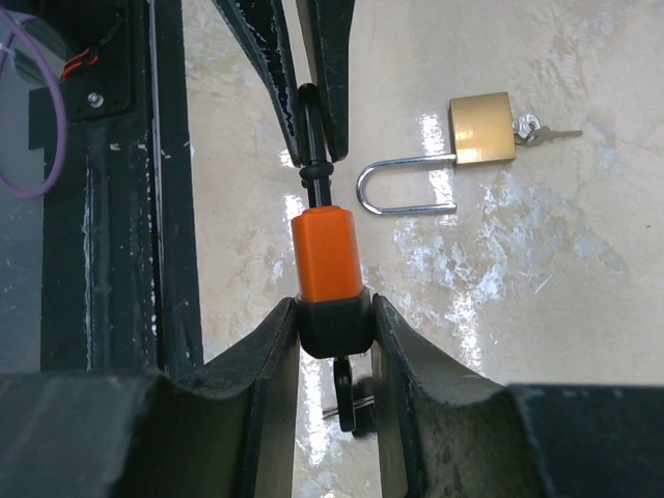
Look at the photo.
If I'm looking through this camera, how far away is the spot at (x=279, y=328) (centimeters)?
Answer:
It's roughly 10.7 cm from the lens.
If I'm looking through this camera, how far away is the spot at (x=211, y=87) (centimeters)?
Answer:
It's roughly 38.5 cm from the lens.
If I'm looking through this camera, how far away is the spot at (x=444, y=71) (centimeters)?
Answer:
It's roughly 34.7 cm from the lens.
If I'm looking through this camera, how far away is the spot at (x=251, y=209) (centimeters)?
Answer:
It's roughly 35.7 cm from the lens.
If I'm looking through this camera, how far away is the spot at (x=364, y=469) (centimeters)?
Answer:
It's roughly 30.4 cm from the lens.
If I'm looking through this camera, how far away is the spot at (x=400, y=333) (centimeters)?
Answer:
It's roughly 10.3 cm from the lens.
